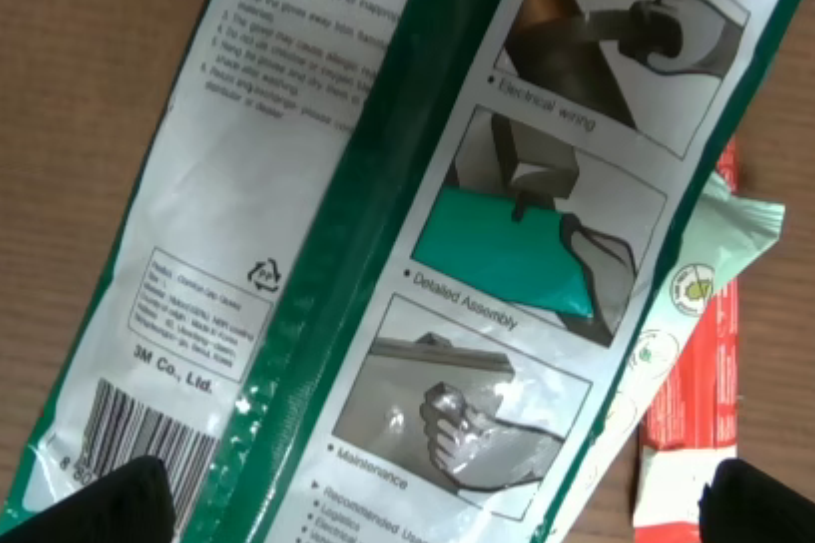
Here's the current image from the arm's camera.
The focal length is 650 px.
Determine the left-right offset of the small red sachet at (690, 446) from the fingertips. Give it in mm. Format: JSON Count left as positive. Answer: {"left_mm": -74}
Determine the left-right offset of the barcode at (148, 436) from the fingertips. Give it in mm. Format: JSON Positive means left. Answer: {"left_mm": 71}
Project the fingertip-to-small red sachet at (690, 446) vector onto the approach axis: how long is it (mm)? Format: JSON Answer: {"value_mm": 72}
